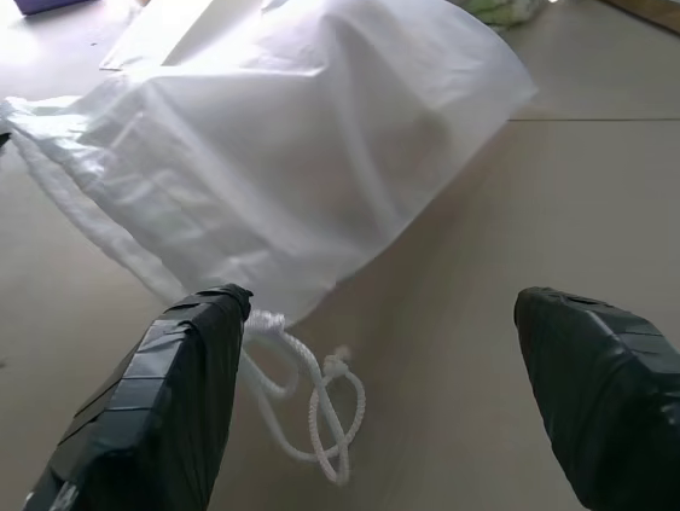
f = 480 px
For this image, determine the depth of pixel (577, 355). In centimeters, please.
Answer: Approximately 7.6 cm.
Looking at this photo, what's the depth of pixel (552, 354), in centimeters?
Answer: Looks like 8.6 cm.
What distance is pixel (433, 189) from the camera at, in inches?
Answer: 7.3 in from the camera.
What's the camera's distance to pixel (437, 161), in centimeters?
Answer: 18.6 cm from the camera.
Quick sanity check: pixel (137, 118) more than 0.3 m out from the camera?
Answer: No.
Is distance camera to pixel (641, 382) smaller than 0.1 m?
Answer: Yes.
